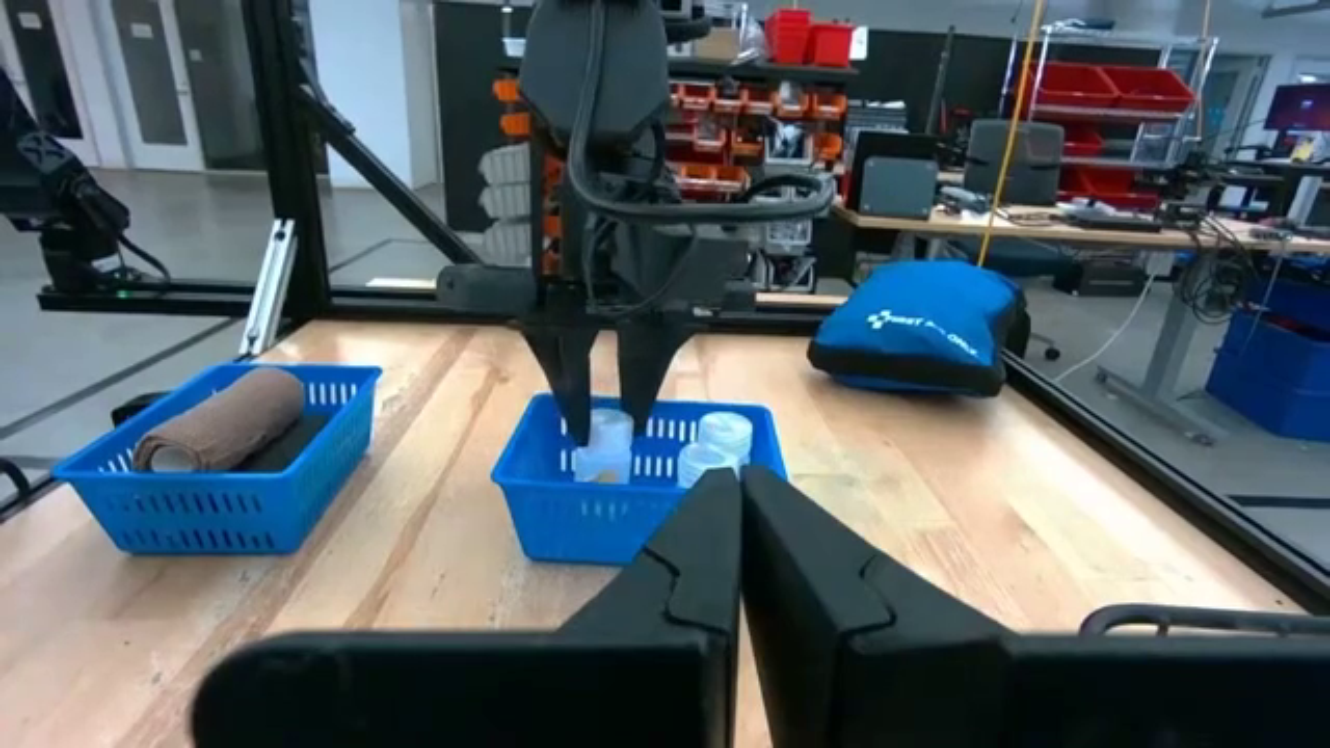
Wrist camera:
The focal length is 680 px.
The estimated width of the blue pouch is 163 millimeters.
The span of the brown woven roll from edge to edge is 39 millimeters.
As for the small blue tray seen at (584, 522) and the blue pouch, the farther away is the blue pouch.
